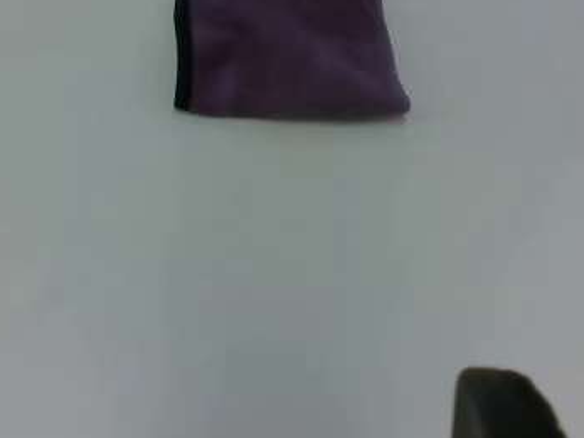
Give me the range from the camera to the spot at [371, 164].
About 560 mm.
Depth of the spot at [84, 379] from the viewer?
About 487 mm.
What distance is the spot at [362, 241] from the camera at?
About 539 mm.
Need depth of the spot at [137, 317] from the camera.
About 504 mm.
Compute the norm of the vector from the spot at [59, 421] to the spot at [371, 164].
About 213 mm.
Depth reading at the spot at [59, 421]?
About 476 mm.
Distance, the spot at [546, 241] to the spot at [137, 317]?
About 217 mm.
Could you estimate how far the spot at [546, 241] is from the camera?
About 554 mm.
